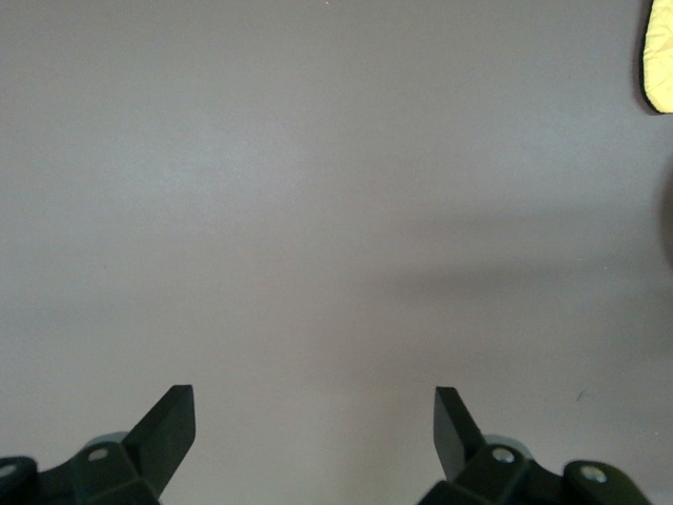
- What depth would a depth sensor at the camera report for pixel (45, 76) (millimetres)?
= 560
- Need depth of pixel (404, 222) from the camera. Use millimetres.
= 588
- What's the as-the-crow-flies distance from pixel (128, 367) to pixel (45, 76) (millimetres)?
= 437
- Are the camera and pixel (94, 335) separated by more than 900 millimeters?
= Nope
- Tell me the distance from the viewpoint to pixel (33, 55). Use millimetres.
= 556
